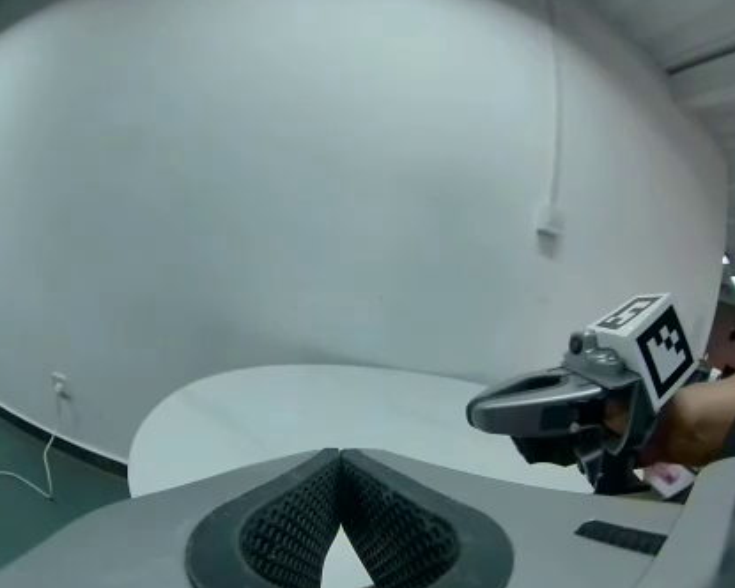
**Question:** How much is the distance from the spot at 195,365 to the spot at 358,160, in inches?
**Answer:** 32.6

**Question:** Locate the white desk with one point.
**Answer:** 291,402

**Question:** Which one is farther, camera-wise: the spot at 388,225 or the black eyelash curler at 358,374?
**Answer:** Can't see any black eyelash curler.

